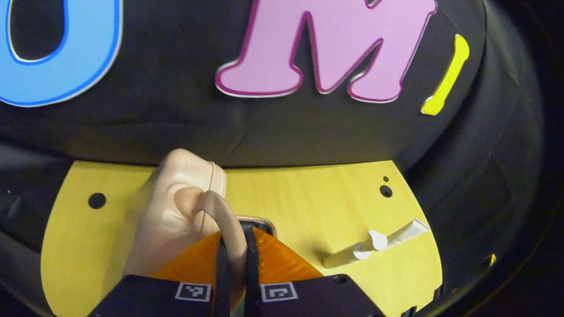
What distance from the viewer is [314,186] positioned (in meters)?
0.549

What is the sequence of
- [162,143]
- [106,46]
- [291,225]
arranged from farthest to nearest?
[291,225], [162,143], [106,46]

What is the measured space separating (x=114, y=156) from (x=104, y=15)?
15.24 inches

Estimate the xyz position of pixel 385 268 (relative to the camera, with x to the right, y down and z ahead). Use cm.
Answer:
(28.5, 32.6, 40.8)

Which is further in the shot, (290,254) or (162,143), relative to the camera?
(162,143)

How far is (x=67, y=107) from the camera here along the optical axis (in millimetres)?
188

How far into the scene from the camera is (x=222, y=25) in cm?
17.6

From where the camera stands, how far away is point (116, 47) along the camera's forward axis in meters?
0.144

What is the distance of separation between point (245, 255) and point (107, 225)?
40.1cm

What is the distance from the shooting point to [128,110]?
0.252 metres

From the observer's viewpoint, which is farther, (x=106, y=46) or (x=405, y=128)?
(x=405, y=128)

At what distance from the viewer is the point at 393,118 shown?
469 mm

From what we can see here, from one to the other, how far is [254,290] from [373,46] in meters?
0.352

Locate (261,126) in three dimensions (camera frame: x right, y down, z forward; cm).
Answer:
(-3.6, -6.7, 37.4)

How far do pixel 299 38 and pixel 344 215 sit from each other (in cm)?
46.4

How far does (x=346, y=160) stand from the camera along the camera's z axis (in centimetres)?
60.1

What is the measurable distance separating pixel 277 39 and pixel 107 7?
207mm

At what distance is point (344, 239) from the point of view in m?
0.456

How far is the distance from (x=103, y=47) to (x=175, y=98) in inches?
5.50

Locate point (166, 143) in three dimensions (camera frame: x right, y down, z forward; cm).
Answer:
(-22.5, -3.0, 36.2)

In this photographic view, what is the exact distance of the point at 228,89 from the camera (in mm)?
268

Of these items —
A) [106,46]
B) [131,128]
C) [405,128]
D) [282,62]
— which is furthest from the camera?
[405,128]

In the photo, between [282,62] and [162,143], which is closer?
[282,62]
